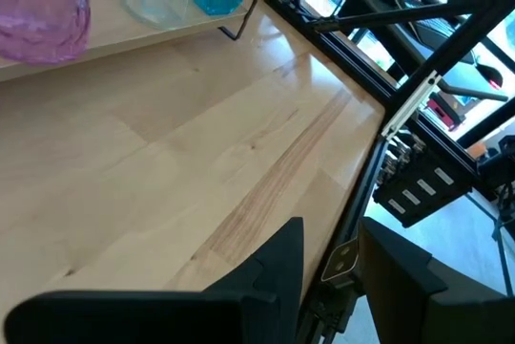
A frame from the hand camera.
how far till the fingertips are even with the pink vase at (40, 27)

About 14.5 centimeters.

What would it take, sideways and vertically, for the arm to point at the pink vase at (40, 27)?

19.7 centimeters to the left / 8.0 centimeters up.

